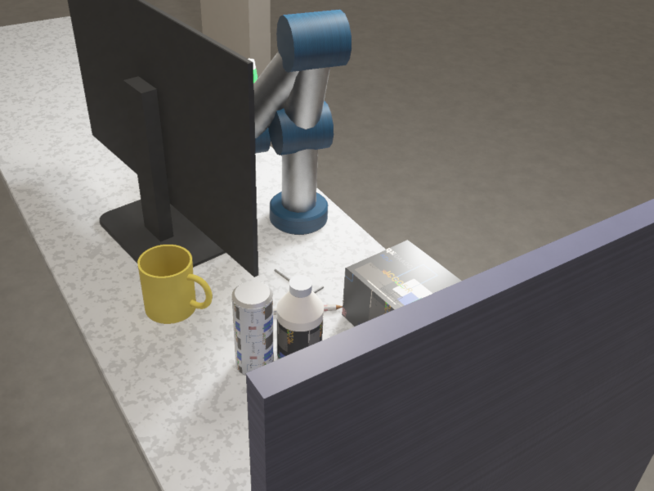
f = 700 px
Distance, the bottle seen at [298, 317] to the can seen at [253, 326] in cm?
~6.0 cm
Distance, the monitor seen at [172, 129] to the mug seen at [172, 290] in cm?
~24.0 cm
Distance, the spot at [267, 250] to the spot at [391, 243] in cm?
~147.0 cm
Distance, the spot at [394, 461] to the spot at [231, 60] in cm?
~54.4 cm
